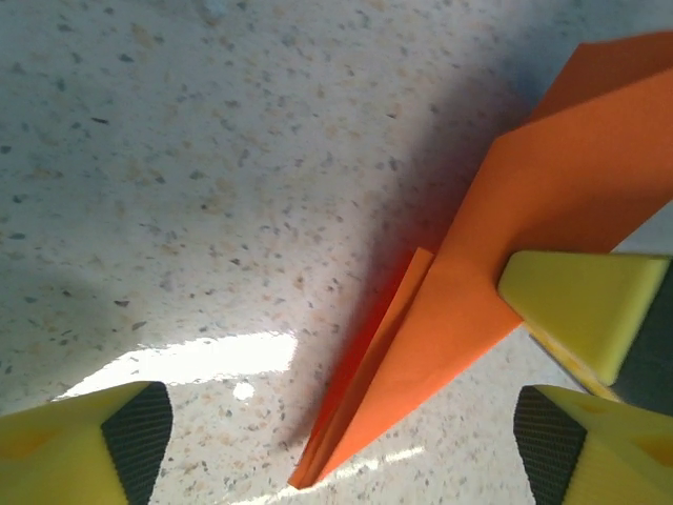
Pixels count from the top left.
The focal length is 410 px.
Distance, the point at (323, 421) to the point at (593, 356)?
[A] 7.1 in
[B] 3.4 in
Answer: [B]
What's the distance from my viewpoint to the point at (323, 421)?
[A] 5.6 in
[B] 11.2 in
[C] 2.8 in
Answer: [A]
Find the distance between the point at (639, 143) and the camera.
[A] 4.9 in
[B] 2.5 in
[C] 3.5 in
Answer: [A]
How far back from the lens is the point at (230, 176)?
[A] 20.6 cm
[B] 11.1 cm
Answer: [B]
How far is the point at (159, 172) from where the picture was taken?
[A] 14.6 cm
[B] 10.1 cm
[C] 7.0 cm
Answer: [B]
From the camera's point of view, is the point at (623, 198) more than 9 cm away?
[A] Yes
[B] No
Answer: [A]
